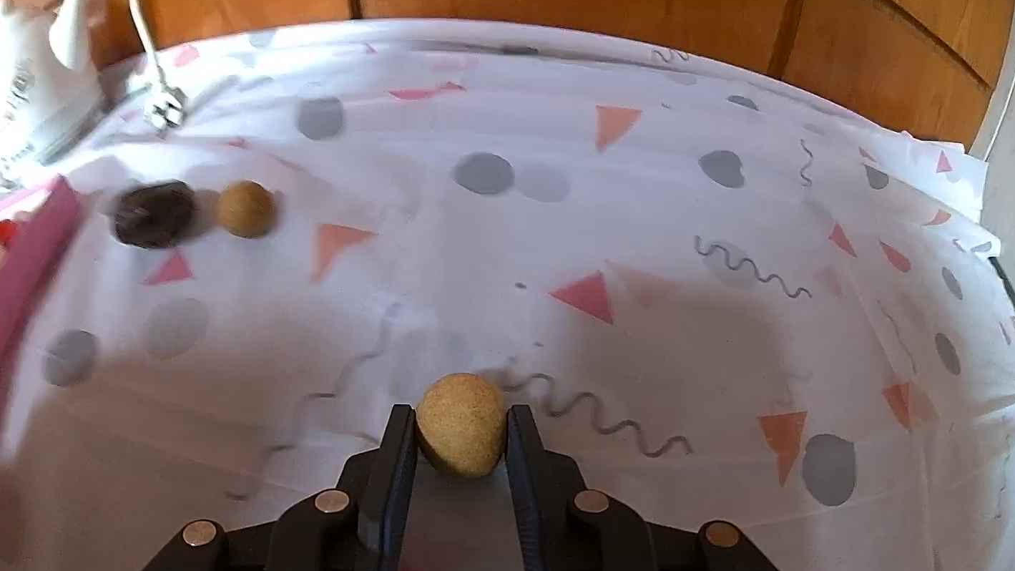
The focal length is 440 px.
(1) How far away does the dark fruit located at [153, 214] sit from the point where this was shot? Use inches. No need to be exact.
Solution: ~6 in
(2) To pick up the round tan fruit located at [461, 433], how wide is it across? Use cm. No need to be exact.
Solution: ~2 cm
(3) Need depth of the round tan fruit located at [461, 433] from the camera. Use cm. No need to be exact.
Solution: ~11 cm
